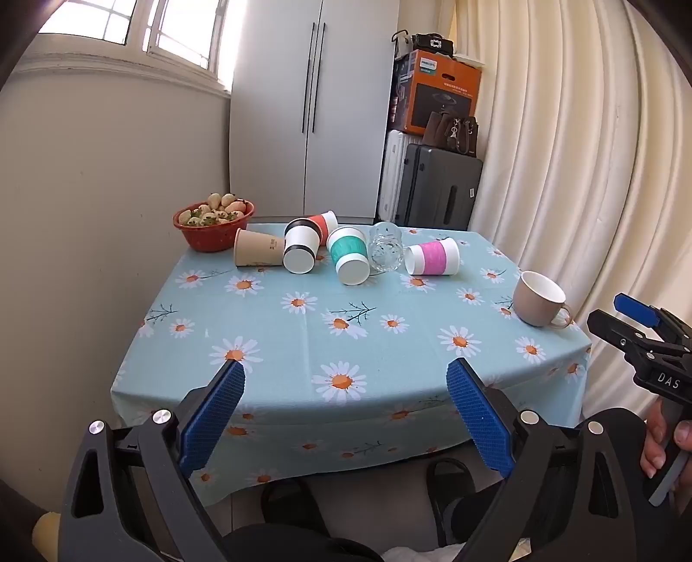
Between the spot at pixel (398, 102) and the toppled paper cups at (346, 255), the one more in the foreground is the toppled paper cups at (346, 255).
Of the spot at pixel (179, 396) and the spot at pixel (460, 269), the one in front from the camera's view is the spot at pixel (179, 396).
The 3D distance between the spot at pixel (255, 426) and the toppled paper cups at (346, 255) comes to 0.289 metres.
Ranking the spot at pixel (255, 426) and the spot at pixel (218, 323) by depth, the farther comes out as the spot at pixel (218, 323).
